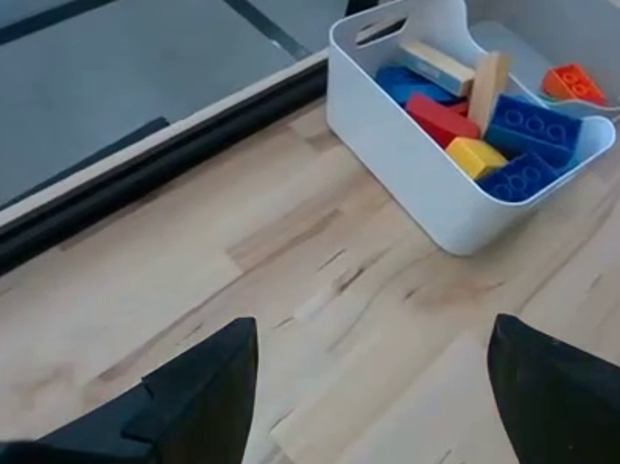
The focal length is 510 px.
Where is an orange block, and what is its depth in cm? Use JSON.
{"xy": [570, 84], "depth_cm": 46.9}
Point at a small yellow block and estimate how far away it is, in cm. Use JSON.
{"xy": [472, 154], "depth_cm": 34.0}
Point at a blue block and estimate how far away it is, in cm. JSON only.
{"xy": [535, 131], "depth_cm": 36.8}
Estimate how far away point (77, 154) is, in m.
1.411
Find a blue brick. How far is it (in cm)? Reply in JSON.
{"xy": [398, 80], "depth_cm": 43.0}
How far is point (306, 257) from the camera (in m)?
0.364
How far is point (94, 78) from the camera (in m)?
1.560
